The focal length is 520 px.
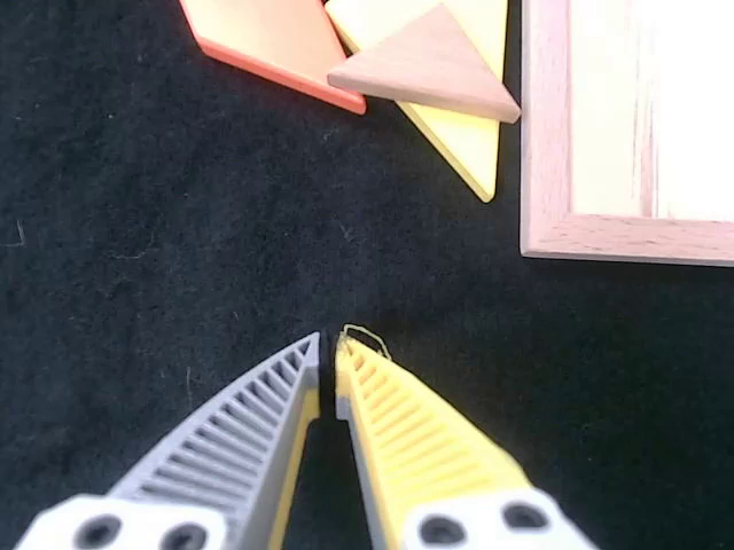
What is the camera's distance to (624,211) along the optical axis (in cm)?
13.8

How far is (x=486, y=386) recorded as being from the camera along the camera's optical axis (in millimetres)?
134

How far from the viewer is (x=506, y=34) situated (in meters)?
0.149

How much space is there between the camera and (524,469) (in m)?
0.131

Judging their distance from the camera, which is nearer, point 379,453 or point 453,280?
point 379,453

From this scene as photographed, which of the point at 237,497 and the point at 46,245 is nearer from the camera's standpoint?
the point at 237,497

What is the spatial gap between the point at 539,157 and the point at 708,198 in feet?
0.148

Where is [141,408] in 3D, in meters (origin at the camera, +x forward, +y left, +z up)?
(0.135, 0.058, -0.034)

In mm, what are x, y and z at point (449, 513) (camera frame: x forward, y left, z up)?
(73, -11, -33)

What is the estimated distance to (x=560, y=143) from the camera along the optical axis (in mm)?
142

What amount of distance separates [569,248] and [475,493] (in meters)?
0.078

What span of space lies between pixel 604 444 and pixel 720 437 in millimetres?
30

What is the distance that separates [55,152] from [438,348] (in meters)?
0.120

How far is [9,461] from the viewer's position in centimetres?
13.3

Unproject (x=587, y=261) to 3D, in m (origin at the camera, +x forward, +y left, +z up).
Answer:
(0.139, -0.059, 0.004)

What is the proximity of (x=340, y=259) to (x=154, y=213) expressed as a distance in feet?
0.173

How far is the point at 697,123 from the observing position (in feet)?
0.464

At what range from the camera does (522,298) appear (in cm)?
13.7

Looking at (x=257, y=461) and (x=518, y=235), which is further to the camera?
(x=518, y=235)

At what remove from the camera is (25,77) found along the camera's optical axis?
0.150 meters

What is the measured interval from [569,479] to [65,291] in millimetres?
140
